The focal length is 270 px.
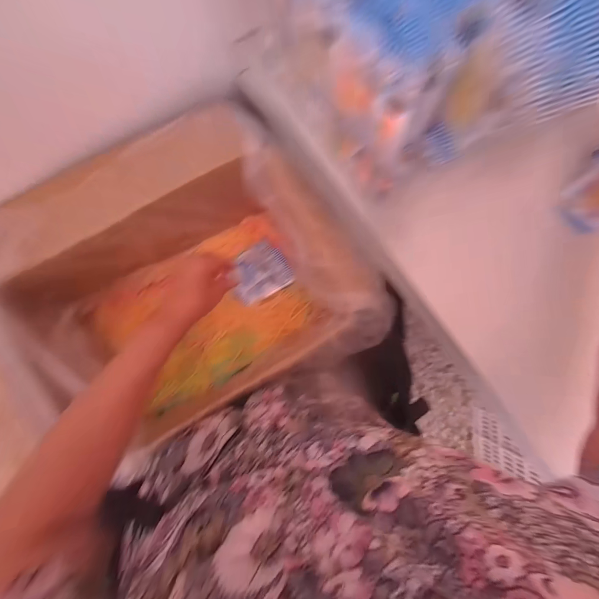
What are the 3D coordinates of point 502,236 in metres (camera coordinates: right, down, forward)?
(0.343, -0.107, 0.455)

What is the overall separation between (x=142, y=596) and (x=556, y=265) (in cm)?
58.0

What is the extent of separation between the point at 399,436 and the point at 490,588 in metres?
0.109

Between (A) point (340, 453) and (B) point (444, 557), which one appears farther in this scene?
(A) point (340, 453)

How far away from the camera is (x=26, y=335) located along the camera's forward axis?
325 mm

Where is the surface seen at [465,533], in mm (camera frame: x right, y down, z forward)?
(104, 145, 168)

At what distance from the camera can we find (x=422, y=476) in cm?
21.1

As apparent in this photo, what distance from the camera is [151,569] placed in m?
0.184

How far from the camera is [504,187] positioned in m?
0.436

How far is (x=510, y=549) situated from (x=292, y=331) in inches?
15.07

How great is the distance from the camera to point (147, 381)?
10.99 inches

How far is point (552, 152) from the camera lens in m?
0.375

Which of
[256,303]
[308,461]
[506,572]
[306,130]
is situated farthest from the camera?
[256,303]

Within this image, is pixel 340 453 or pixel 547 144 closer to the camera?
pixel 340 453

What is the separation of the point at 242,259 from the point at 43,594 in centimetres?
42.8

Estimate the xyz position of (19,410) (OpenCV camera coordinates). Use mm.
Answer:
(-301, 119, 290)

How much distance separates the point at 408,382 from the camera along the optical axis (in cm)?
44.1

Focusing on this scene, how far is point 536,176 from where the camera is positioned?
399mm

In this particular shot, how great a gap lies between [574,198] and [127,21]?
698mm

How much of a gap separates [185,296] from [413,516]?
0.284 metres

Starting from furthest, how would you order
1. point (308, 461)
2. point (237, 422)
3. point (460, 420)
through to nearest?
1. point (460, 420)
2. point (237, 422)
3. point (308, 461)

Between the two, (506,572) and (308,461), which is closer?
(506,572)

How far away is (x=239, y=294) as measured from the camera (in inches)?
20.23
